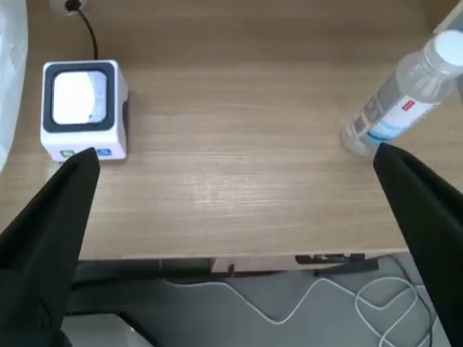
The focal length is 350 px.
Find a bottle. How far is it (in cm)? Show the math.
Pixel: (420, 84)
Opposite edges: (391, 76), (427, 112)
Span in the image = √((427 - 391)² + (112 - 76)²) = 51 px
Actual span ≈ 5.0 cm
Distance from the camera = focal length · actual span / span in the image = 350 · 5.0 / 51 = 34.3 cm
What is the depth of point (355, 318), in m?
1.11
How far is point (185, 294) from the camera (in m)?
1.11
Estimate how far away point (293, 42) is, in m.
0.55
